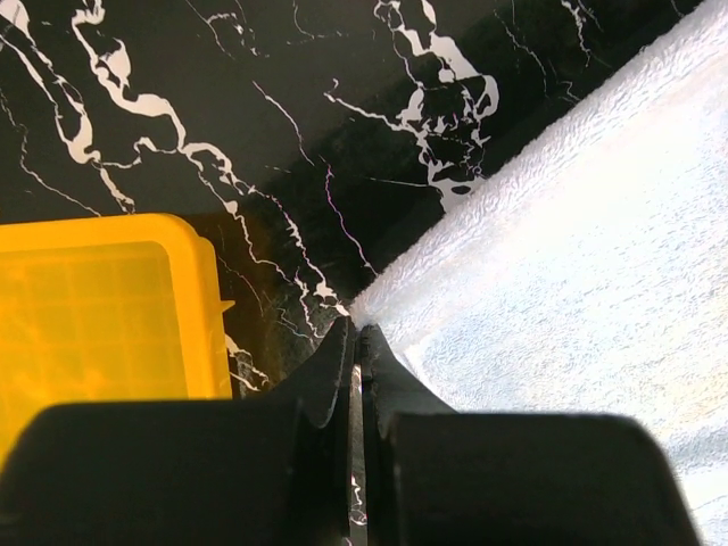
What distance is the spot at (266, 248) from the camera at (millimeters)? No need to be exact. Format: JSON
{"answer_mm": 250}
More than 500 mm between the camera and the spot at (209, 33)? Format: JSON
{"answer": false}
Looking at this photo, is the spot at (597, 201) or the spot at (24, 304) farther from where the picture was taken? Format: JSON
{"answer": "spot at (24, 304)"}
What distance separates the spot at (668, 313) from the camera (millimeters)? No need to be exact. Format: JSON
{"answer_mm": 240}
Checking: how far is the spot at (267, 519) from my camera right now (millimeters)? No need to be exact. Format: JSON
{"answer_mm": 32}
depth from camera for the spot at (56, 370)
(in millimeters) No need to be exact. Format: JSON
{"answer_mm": 265}
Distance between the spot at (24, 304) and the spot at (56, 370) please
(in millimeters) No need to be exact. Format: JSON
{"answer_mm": 43}
